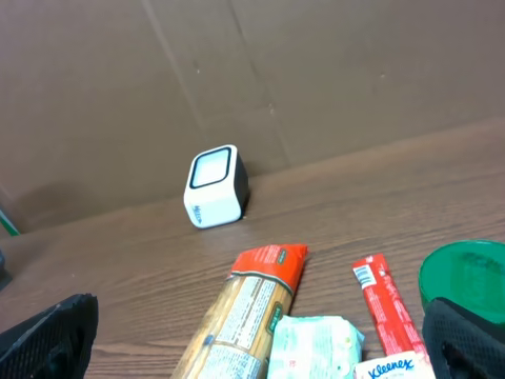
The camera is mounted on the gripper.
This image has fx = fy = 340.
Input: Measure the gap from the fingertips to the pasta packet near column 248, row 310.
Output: I'd put it at 230 mm.
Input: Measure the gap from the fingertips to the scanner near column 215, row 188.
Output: I'd put it at 445 mm.
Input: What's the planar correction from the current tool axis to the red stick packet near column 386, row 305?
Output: Move 106 mm to the right and 143 mm down.
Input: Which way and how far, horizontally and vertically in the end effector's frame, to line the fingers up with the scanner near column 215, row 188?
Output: To center the scanner near column 215, row 188 on the tool axis, the gripper moves 76 mm to the left and 151 mm down.
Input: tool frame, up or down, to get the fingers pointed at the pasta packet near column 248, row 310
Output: To aim directly at the pasta packet near column 248, row 310, the end effector must shift, in its own frame, down.
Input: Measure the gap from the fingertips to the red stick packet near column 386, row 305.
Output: I'd put it at 235 mm.
